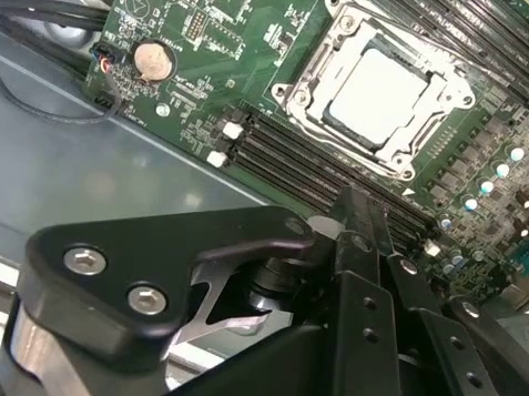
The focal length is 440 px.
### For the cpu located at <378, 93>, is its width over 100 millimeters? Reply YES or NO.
NO.

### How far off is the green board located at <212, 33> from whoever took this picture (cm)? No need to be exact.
I'd say 24 centimeters.

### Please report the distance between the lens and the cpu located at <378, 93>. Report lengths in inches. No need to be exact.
It's 10 inches away.

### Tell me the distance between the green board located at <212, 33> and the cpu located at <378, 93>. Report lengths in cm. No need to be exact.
10 centimeters or so.

